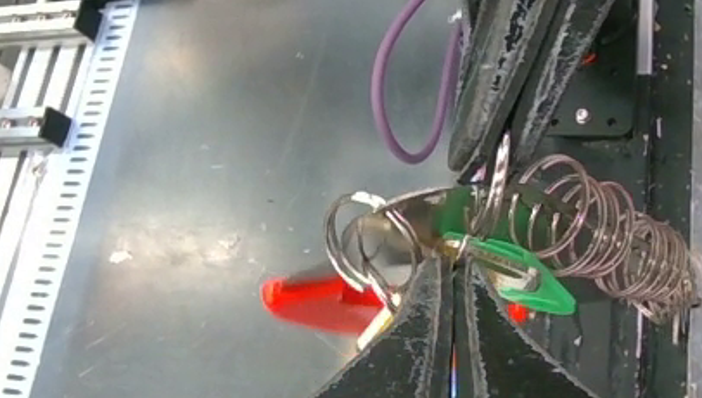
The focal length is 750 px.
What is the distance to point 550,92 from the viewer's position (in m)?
0.119

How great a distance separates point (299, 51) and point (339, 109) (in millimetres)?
72

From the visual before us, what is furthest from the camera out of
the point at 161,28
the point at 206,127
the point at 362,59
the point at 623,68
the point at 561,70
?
the point at 161,28

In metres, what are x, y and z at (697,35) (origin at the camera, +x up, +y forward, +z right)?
(0.118, 0.502, 0.248)

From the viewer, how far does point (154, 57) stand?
0.698 metres

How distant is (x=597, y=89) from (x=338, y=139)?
203mm

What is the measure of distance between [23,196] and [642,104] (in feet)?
1.750

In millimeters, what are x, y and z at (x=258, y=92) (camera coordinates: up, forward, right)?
(89, 638, -74)

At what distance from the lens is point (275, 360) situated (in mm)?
552

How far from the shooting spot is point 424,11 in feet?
1.963

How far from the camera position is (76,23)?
72.1 cm

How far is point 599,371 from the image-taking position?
0.459 meters

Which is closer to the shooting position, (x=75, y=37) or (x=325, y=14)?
(x=325, y=14)

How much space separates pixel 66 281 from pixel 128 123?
142 mm

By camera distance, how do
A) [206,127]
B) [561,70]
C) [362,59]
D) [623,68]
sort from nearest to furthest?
[561,70], [623,68], [362,59], [206,127]

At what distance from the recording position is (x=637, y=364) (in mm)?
451

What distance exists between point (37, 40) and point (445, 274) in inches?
27.88

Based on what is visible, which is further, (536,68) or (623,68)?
(623,68)

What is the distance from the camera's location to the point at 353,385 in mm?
87

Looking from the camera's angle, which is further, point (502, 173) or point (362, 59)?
point (362, 59)

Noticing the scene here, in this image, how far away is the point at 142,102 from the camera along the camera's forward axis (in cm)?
68.5

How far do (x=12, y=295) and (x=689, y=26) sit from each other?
0.585m

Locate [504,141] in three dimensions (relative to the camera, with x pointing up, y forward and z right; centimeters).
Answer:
(1.0, 12.5, 2.6)
